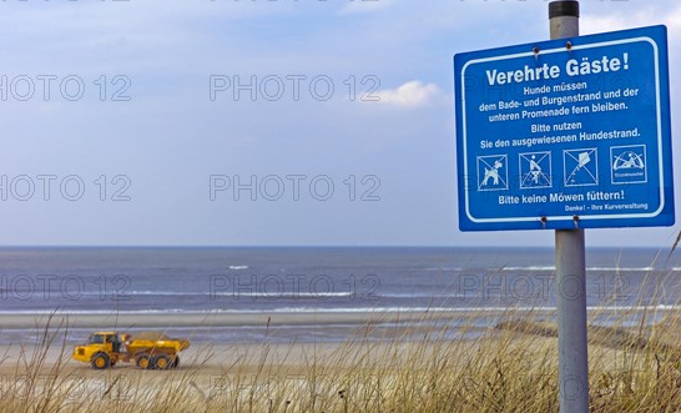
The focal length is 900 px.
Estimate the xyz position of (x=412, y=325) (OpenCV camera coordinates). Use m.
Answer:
(0.48, 0.79, 6.03)

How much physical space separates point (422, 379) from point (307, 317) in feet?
78.6

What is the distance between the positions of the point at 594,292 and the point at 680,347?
24764 mm

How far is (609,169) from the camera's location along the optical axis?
10.7 ft

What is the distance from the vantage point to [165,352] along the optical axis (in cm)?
1221

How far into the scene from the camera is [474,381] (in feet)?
16.0

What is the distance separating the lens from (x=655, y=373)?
505 cm

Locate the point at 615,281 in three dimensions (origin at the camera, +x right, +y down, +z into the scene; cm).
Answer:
(181, 49, 597)

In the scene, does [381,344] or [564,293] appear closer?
[564,293]

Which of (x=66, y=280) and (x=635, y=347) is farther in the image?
(x=66, y=280)

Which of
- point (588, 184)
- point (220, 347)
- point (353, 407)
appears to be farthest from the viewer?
point (220, 347)

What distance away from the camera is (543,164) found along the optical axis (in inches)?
133

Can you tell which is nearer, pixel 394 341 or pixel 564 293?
pixel 564 293

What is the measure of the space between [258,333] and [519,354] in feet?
58.5

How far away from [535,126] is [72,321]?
25404 millimetres

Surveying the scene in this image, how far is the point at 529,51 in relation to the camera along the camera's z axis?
11.4 ft

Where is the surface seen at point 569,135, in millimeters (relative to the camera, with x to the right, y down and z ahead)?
(844, -262, 3337)

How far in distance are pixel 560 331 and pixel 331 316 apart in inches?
1015

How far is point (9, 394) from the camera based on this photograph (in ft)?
15.8

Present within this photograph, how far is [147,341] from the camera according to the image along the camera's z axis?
15.1m

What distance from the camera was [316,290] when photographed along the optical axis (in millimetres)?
52902

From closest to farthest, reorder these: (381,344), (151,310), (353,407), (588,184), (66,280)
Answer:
(588,184)
(353,407)
(381,344)
(151,310)
(66,280)

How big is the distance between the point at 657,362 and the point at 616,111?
2.17 metres
